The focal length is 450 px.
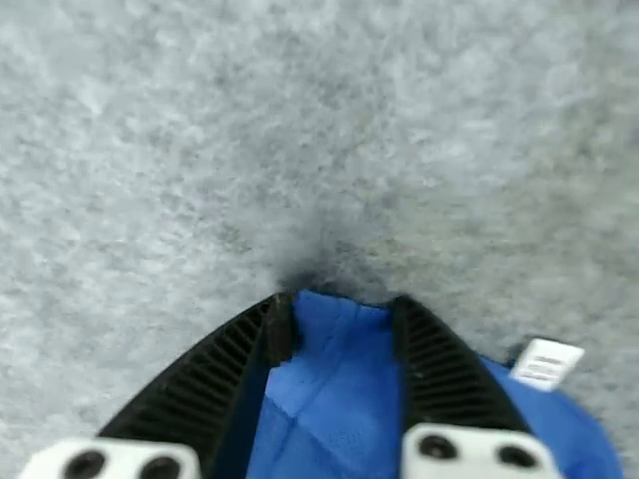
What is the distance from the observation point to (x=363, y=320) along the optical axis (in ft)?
0.414

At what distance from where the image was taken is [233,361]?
102mm

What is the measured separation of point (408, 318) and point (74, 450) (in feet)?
0.245

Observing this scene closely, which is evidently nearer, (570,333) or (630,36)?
(630,36)

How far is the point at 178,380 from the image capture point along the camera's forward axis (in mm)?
95

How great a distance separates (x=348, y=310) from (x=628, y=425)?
0.350ft

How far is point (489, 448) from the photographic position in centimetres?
7.3

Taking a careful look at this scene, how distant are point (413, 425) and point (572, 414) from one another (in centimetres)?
8.7

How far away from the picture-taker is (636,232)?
0.349ft

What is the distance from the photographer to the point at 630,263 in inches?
4.41

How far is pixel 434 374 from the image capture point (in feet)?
0.308

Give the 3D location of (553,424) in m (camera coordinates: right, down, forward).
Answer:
(0.073, 0.056, 0.134)

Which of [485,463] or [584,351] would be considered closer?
[485,463]

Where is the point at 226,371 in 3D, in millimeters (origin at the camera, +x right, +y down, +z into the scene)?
(-17, 30, 98)

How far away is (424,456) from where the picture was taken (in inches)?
2.87

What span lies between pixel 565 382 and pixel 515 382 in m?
0.016

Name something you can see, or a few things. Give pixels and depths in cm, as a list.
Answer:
- white tag (544, 362): 13.2 cm

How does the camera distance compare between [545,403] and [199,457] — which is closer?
[199,457]
